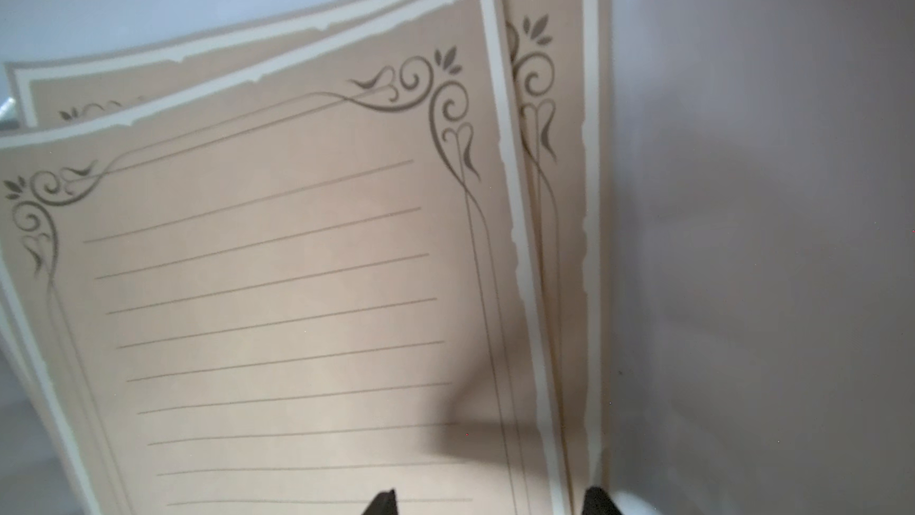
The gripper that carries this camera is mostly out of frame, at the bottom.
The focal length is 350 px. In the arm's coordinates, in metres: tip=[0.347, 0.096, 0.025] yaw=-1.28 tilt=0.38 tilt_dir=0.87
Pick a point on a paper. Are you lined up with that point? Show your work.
Paper: at (264, 260)
Spot straight below the gripper: (489, 486)
Gap right in the image: about -0.070 m
Gap up in the image: about 0.062 m
Image right, in the arm's axes = (cos(yaw), sin(yaw)) = (cos(-1.28), sin(-1.28)) = (0.287, -0.958)
Image up, in the arm's axes = (-sin(yaw), cos(yaw)) = (0.958, 0.287)
Move = gap right * image right + gap up * image up = -0.070 * (0.287, -0.958) + 0.062 * (0.958, 0.287) = (0.039, 0.085) m
New position = tip + move = (0.347, 0.096) + (0.039, 0.085) = (0.386, 0.181) m
Length of the move = sqrt(0.039^2 + 0.085^2) = 0.094 m
Lined up (within 0.02 m)? 0.094 >= 0.02, so no
